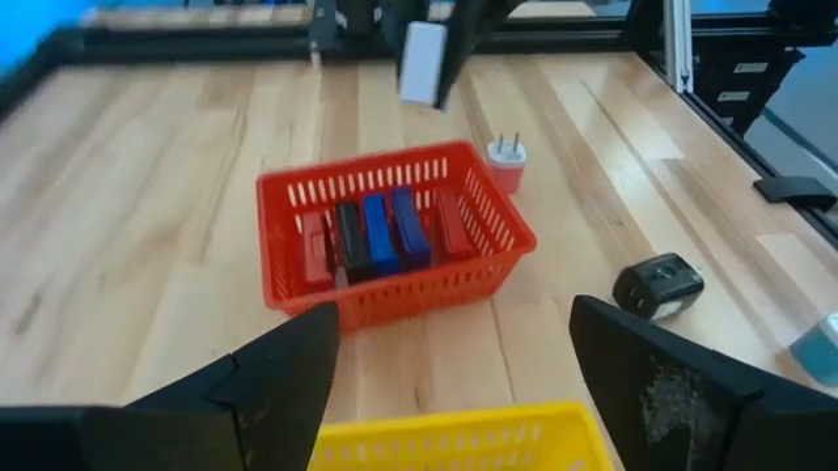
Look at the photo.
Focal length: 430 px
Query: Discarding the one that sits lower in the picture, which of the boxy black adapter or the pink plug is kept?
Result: the pink plug
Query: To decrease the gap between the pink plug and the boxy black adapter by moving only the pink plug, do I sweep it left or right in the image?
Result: right
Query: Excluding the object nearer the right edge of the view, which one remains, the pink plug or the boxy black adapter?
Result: the pink plug
